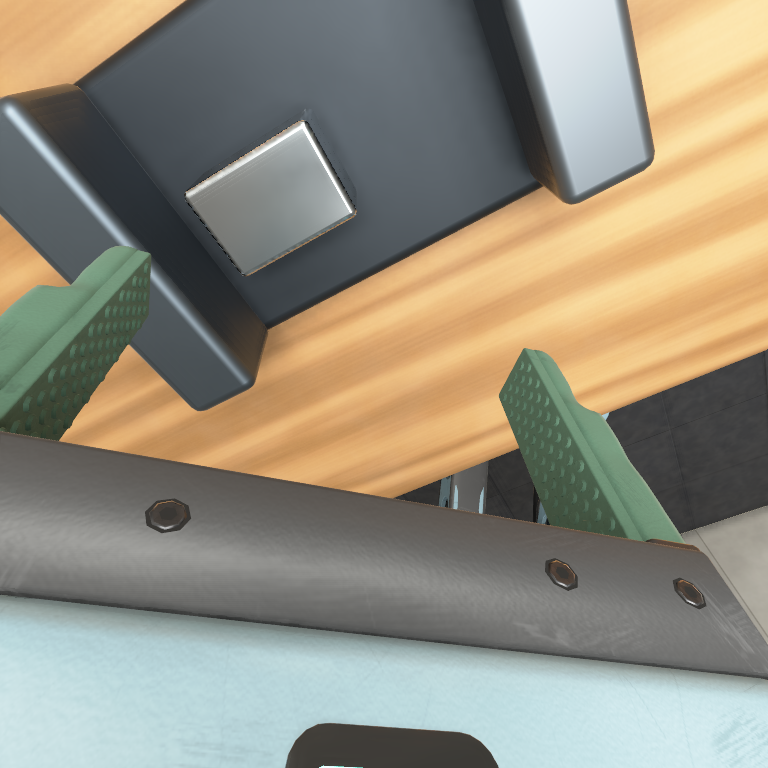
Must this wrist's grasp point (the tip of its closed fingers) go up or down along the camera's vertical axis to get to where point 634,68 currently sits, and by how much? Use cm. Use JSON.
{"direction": "up", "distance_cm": 12.8}

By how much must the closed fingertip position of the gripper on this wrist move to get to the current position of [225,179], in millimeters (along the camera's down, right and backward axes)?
(-93, -72, -114)

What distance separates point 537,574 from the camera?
0.07 meters

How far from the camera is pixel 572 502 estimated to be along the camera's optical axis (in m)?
0.12

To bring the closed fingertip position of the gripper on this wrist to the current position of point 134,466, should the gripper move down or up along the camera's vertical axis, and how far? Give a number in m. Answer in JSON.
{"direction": "down", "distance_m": 0.026}

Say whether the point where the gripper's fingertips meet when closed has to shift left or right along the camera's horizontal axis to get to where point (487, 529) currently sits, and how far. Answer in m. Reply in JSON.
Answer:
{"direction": "right", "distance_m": 0.026}

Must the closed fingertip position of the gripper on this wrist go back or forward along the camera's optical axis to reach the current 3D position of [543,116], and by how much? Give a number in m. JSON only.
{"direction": "forward", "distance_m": 0.088}

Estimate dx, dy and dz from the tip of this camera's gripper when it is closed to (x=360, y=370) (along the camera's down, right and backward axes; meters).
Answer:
(0.004, -0.008, -0.274)

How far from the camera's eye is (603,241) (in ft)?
1.21

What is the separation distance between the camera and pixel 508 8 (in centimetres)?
21.5

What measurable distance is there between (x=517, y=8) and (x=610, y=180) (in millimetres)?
92

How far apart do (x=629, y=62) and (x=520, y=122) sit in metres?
0.06

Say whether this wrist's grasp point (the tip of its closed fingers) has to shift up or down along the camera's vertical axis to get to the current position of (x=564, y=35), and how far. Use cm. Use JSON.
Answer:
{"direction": "up", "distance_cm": 13.7}

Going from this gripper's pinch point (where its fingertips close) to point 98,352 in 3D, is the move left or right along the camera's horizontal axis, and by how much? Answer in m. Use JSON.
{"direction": "left", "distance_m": 0.051}

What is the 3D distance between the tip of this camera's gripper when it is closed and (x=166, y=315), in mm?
173

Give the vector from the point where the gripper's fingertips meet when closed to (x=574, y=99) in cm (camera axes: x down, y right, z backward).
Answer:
(-11.7, 10.1, -8.2)

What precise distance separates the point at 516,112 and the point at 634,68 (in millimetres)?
63

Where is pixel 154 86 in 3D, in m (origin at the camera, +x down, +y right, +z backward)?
(-0.166, -0.128, -0.280)

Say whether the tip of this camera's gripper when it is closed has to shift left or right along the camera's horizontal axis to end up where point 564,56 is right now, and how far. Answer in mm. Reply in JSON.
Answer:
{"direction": "right", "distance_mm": 93}

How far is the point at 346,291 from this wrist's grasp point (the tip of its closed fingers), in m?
0.24
